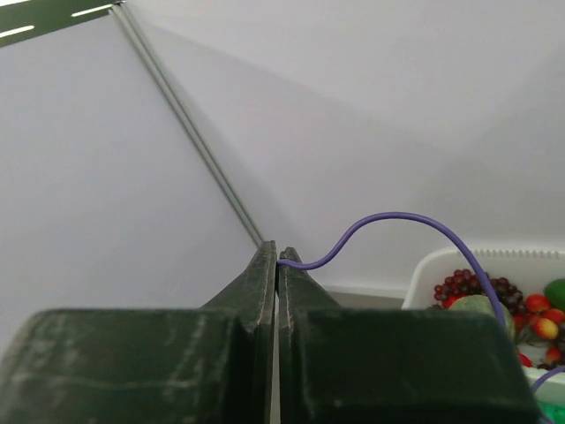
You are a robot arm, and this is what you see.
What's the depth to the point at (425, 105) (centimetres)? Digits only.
63.6
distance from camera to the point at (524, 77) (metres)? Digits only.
0.534
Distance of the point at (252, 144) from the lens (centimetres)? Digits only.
91.0
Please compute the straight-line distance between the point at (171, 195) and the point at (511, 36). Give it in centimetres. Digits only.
79.0
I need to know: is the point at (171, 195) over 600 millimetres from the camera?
yes
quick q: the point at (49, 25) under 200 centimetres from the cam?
yes
